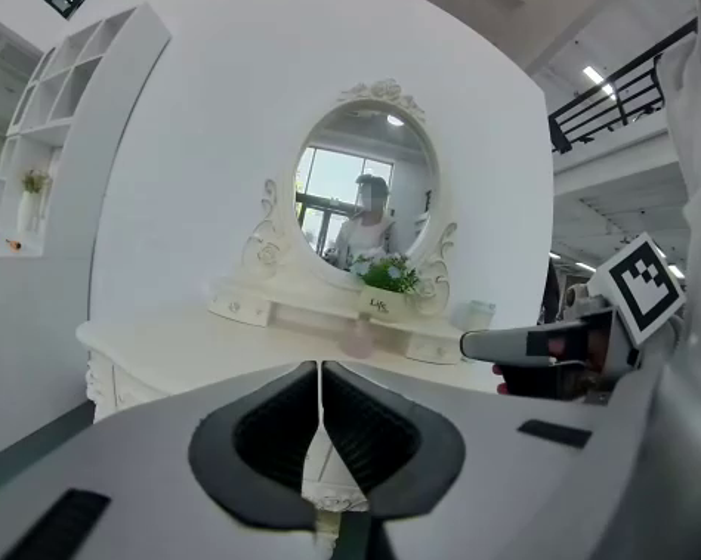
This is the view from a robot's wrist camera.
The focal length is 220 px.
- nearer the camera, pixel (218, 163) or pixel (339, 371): pixel (339, 371)
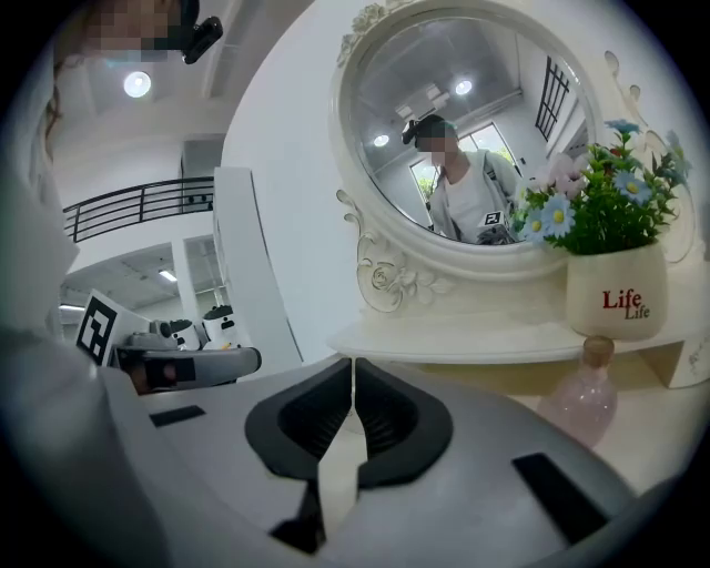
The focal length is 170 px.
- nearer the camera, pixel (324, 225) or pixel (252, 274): pixel (324, 225)
